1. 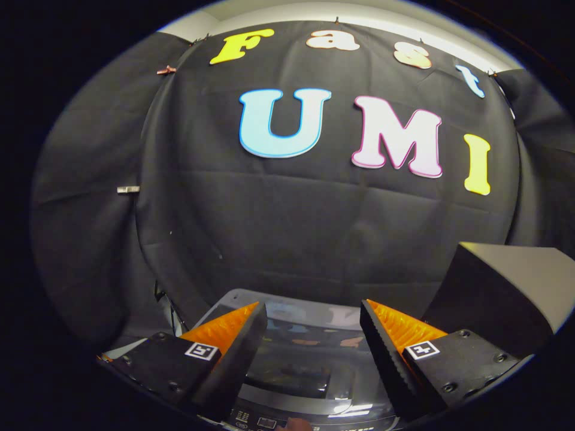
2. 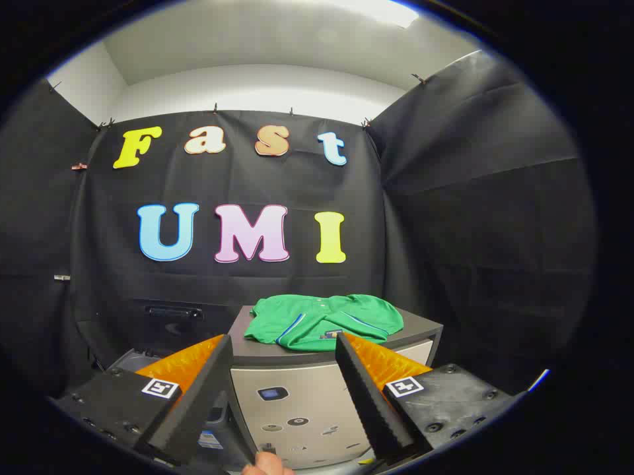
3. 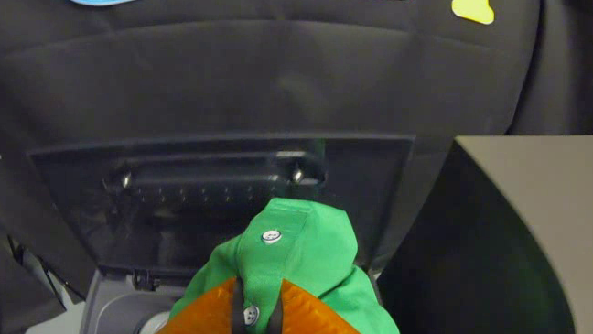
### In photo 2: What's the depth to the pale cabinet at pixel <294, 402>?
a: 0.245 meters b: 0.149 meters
a

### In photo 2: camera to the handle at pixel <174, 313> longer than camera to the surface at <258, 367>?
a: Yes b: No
a

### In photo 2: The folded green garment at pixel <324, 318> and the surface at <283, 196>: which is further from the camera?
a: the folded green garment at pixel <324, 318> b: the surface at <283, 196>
b

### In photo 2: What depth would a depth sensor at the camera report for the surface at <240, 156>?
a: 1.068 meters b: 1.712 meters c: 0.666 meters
a

